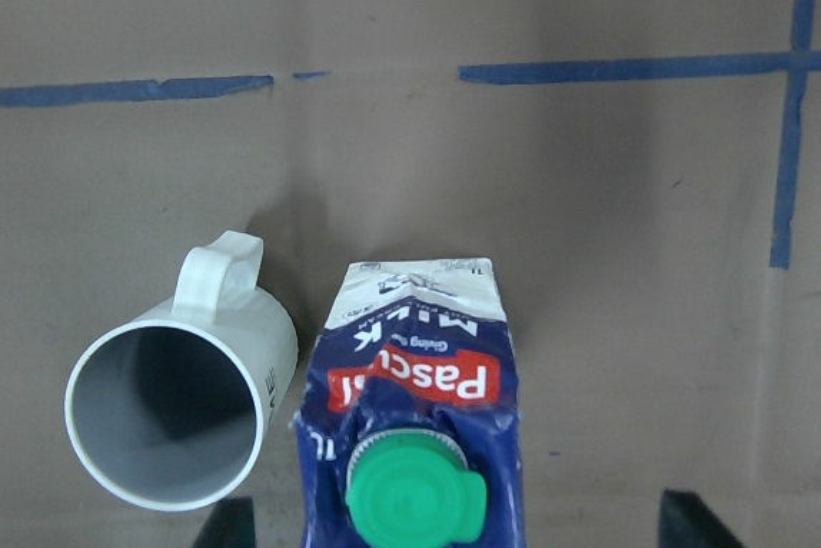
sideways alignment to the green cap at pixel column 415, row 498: 0.9 cm left
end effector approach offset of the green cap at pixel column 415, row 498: 0.8 cm
